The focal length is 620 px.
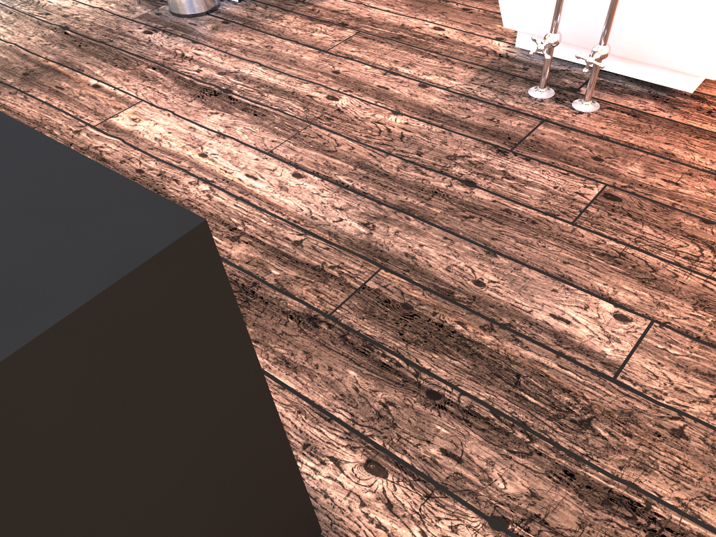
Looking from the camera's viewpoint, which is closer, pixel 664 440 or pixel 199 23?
pixel 664 440

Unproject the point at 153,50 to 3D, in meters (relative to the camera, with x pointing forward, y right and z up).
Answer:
(2.47, -0.81, 0.97)

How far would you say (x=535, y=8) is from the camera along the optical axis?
2066 mm

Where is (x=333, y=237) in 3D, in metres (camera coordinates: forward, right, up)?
(1.64, -0.07, 0.15)

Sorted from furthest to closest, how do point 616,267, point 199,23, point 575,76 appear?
point 199,23 → point 575,76 → point 616,267

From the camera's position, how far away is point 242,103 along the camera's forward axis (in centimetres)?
214

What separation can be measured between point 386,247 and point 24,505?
122 centimetres

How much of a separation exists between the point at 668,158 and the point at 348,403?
122 centimetres

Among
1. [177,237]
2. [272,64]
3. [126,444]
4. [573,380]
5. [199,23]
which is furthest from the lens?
[199,23]

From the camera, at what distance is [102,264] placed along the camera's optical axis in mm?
434

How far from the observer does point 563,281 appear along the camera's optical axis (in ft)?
4.89

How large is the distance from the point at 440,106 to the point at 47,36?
5.68ft

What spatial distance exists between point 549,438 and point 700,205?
33.9 inches

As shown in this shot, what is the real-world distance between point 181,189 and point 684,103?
5.28ft

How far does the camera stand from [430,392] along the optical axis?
4.28 feet

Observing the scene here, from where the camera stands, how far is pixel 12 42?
2587 millimetres

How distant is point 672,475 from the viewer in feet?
3.80

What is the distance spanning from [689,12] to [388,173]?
96 cm

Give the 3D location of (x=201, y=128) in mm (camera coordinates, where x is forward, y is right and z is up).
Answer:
(2050, -517, 546)

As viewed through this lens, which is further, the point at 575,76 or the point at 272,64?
the point at 272,64

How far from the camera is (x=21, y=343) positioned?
1.28ft

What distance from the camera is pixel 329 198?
1757mm

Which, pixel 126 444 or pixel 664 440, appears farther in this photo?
pixel 664 440
